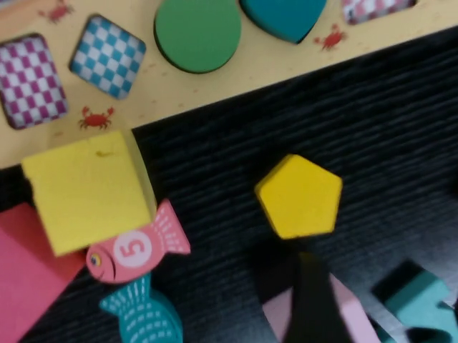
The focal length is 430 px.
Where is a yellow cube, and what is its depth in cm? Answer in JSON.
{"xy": [86, 189], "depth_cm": 14.9}
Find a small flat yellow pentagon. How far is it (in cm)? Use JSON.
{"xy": [299, 196], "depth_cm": 17.9}
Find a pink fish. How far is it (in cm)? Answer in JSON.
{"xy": [137, 246], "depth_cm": 17.4}
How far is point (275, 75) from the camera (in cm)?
18.1
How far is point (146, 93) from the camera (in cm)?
17.5
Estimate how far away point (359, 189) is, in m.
0.196
